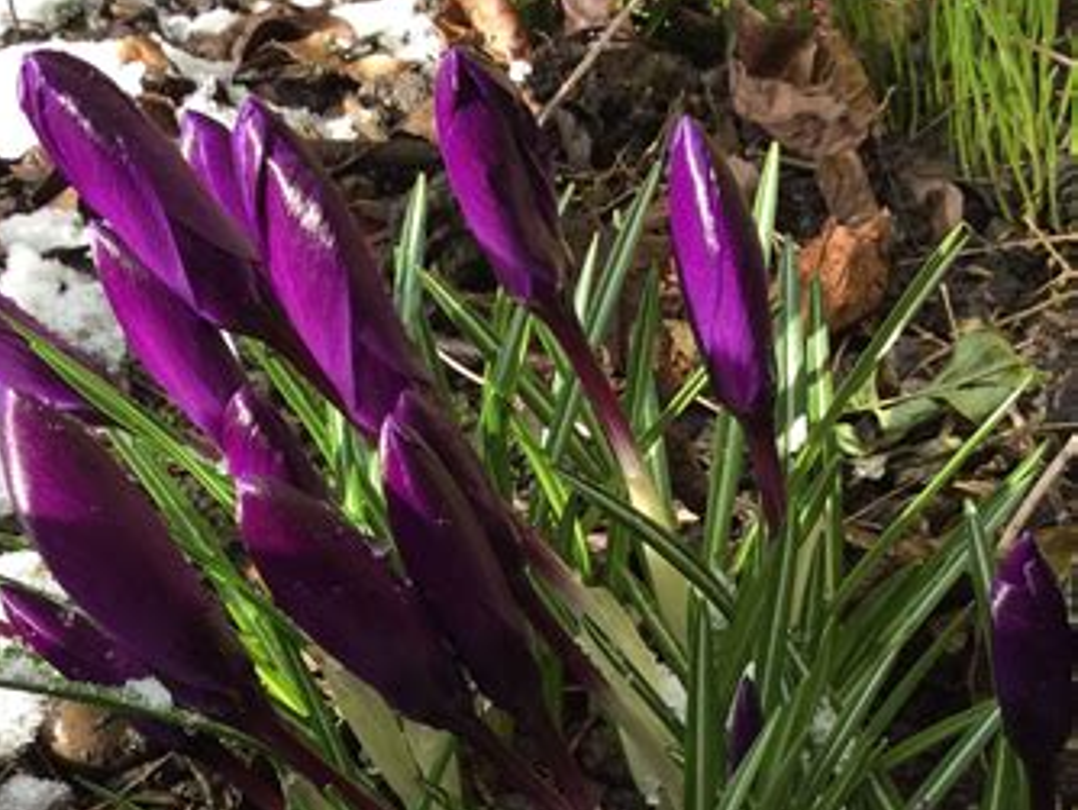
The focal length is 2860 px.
In this image, the depth of the dry fallen leaf seen at x=798, y=85 is roughly 21.1 inches.
